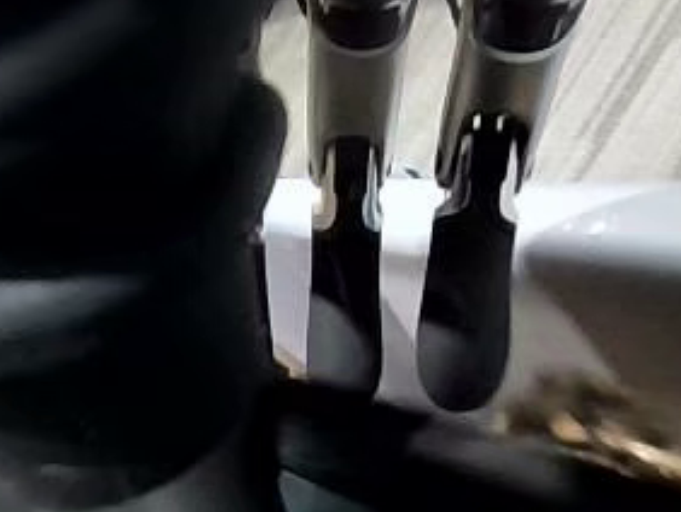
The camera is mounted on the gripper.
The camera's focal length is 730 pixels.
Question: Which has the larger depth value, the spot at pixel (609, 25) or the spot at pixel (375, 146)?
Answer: The spot at pixel (609, 25)

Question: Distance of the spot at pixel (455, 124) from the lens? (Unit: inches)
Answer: 4.6 inches

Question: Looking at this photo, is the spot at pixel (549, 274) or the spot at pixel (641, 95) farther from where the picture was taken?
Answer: The spot at pixel (641, 95)

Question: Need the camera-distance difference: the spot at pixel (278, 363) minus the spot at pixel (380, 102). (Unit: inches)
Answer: 1.1 inches

